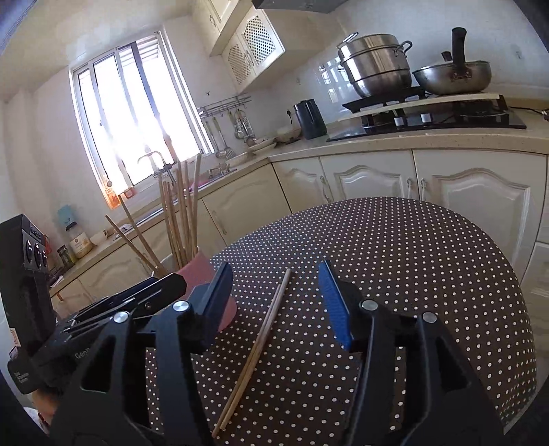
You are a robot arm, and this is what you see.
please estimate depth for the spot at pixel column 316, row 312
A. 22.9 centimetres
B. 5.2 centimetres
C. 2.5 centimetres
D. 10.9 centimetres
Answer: A. 22.9 centimetres
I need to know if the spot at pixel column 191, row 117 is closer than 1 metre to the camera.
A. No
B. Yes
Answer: A. No
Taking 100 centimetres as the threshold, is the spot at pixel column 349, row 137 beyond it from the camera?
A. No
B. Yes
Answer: A. No
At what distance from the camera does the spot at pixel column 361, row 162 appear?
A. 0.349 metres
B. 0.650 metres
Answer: B. 0.650 metres
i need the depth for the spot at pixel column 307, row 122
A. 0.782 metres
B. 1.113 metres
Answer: B. 1.113 metres
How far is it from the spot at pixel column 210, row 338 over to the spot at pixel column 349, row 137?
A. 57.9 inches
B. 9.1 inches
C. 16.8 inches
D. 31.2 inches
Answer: D. 31.2 inches
